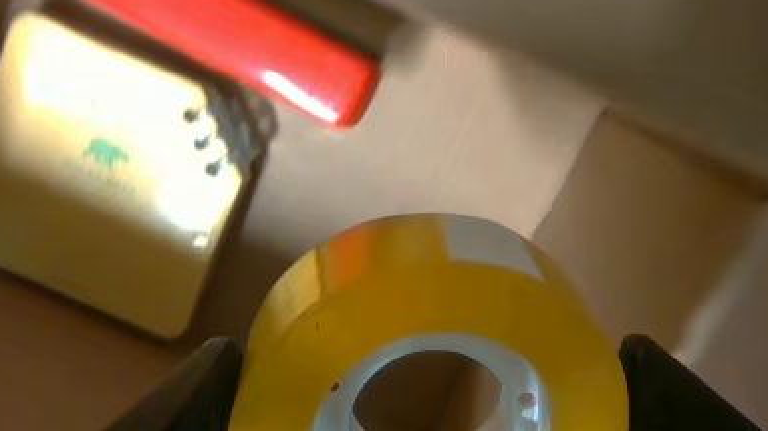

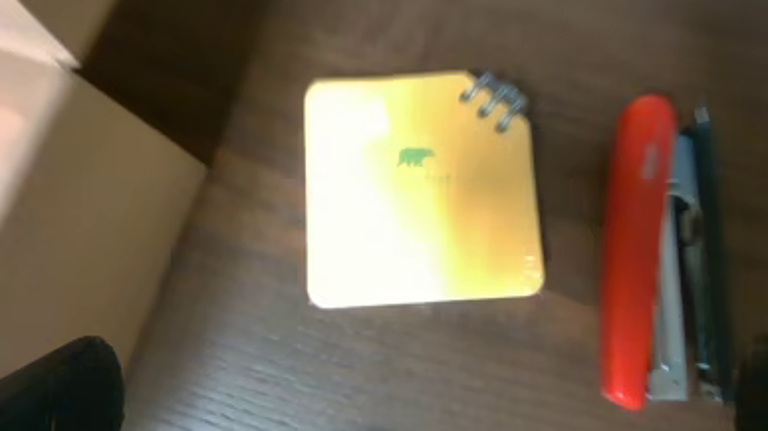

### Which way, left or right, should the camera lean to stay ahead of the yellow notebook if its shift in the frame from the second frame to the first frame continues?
left

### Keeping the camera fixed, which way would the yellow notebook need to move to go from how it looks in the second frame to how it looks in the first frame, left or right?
left

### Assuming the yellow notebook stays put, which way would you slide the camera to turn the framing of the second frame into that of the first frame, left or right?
right

